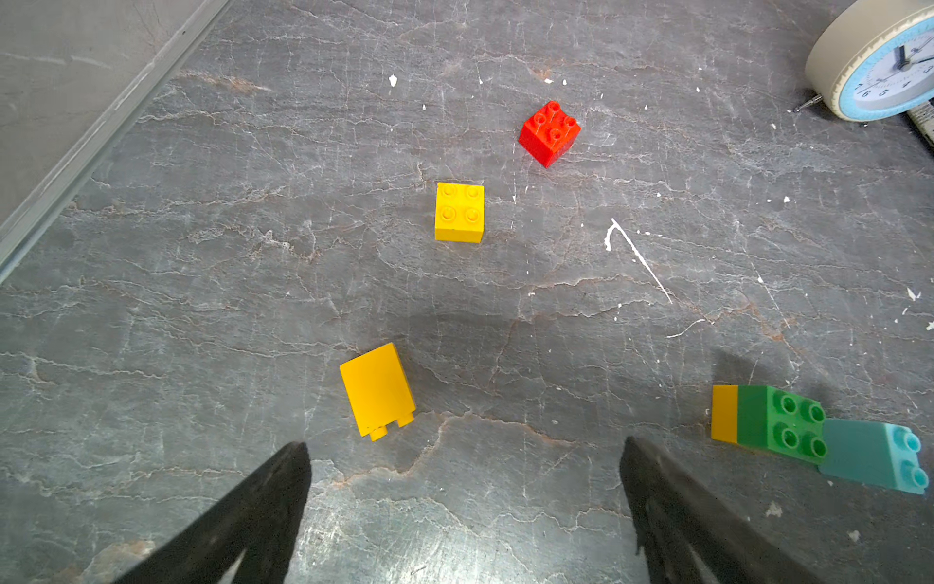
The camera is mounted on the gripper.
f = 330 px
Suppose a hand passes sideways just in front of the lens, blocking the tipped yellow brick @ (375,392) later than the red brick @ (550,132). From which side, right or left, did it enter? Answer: right
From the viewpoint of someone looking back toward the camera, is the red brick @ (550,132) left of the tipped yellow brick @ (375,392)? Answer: yes
